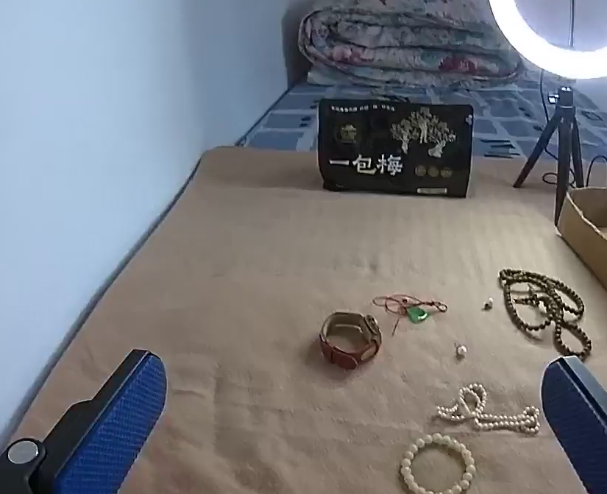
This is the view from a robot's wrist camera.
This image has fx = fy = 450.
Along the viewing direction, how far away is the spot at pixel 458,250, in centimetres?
About 53.9 cm from the camera.
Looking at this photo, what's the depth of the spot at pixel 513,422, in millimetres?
336 mm.
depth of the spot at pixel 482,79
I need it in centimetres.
Close to 127.0 cm.
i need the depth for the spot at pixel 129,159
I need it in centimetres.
The spot at pixel 129,159 sits about 60.2 cm away.
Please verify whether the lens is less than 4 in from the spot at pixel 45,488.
Yes
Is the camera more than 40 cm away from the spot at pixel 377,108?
Yes
